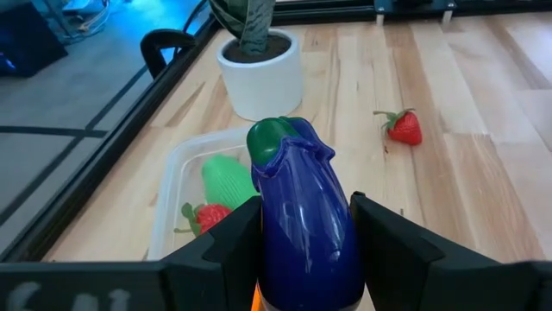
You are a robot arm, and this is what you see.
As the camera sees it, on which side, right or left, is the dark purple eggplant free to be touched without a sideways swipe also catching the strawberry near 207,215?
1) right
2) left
1

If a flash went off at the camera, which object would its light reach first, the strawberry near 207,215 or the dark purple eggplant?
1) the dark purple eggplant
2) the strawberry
1

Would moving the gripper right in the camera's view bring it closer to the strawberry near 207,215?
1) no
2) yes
1

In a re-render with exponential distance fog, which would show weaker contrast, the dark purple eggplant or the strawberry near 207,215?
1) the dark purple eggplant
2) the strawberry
2

